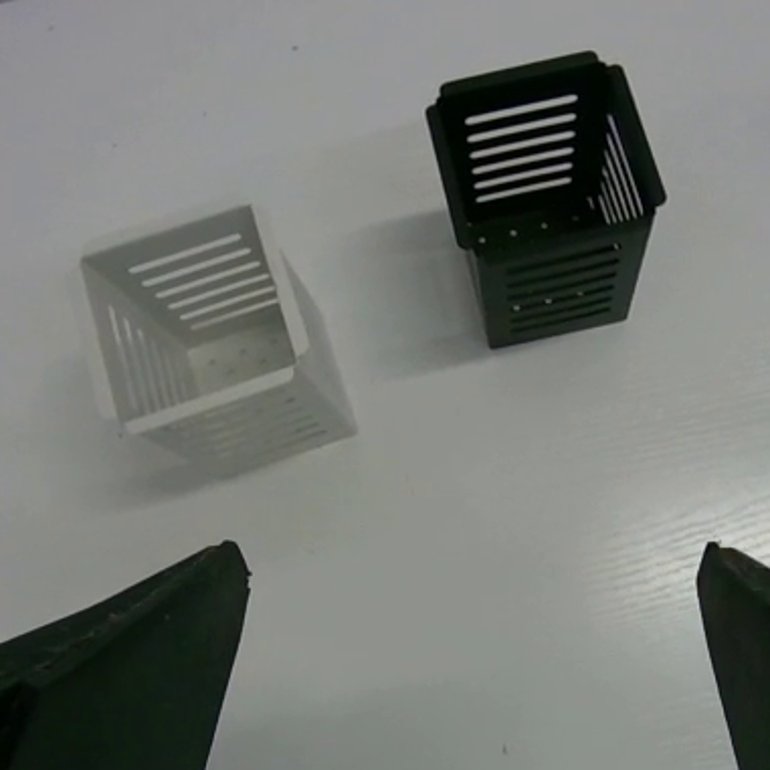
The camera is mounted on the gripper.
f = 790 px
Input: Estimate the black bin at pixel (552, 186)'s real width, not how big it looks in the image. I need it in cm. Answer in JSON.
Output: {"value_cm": 8.5}
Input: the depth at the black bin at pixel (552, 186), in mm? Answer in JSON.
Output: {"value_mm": 413}
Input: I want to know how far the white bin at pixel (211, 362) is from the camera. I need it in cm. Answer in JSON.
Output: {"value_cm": 41.8}
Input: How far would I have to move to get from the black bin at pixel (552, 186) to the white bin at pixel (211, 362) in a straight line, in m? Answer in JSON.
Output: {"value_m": 0.202}
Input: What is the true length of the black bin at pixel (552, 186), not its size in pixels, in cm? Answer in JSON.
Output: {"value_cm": 12.4}
